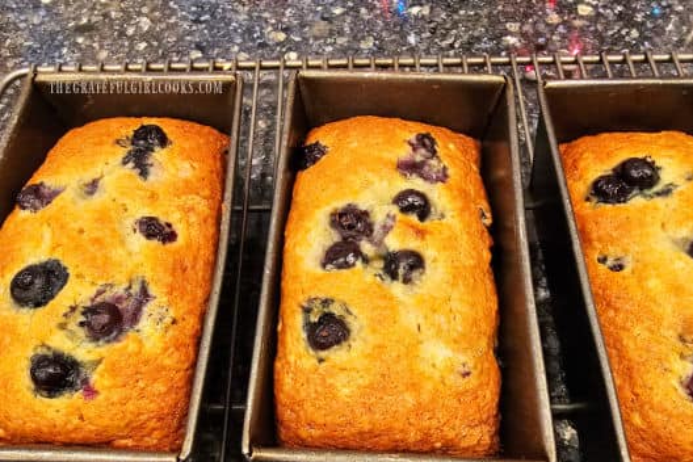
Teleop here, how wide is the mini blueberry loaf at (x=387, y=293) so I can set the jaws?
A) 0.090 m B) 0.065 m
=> B)
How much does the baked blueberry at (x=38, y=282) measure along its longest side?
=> 0.018 m.
